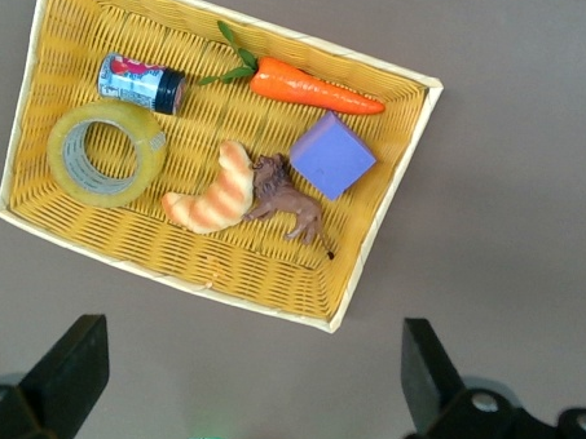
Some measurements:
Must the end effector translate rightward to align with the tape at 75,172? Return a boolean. false
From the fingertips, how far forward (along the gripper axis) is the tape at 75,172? roughly 374 mm
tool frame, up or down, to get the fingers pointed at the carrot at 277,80 up
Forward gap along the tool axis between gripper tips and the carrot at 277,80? roughly 357 mm
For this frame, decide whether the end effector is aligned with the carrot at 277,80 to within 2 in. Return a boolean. false
